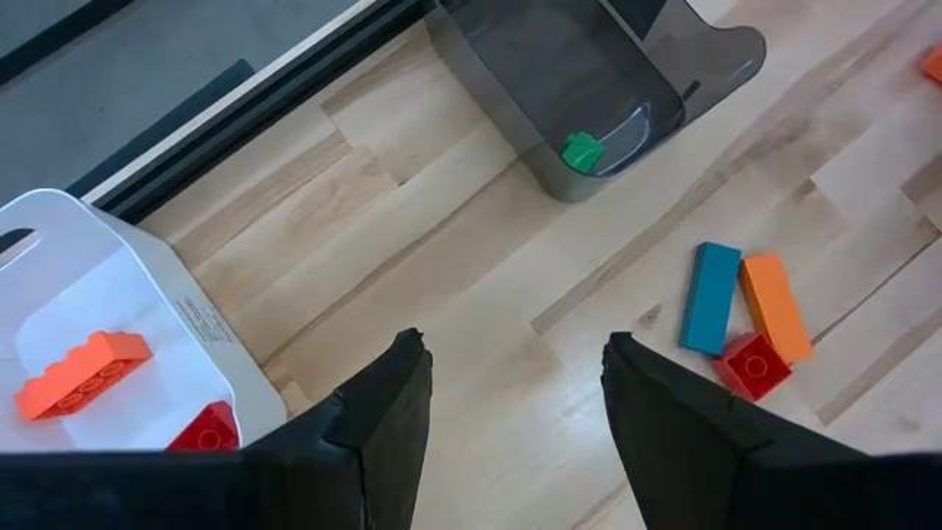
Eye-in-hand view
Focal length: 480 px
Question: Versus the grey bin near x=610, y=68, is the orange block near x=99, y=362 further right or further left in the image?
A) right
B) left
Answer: B

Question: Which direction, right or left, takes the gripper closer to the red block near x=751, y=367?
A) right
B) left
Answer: A

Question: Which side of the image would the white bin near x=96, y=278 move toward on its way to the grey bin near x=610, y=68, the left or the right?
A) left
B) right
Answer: B

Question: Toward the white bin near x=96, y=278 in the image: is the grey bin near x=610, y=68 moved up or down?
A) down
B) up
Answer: A

